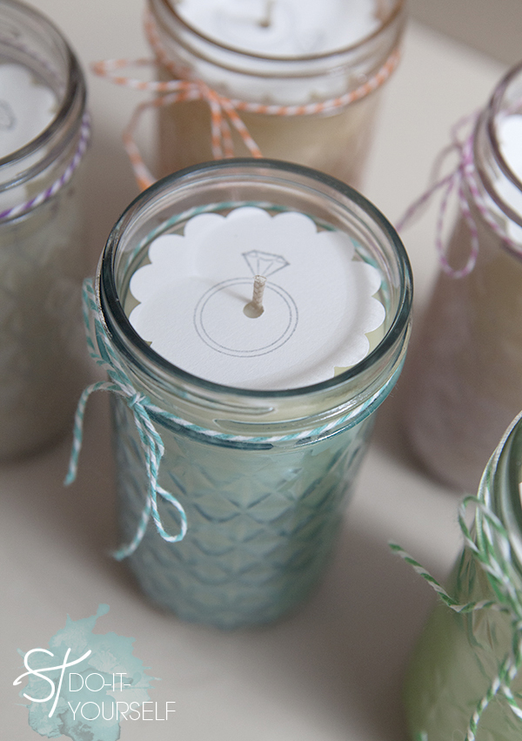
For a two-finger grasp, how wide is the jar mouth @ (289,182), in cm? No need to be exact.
7
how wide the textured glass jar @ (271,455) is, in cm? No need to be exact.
6
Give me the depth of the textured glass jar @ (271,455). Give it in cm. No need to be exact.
27
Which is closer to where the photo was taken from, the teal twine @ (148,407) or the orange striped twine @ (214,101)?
teal twine
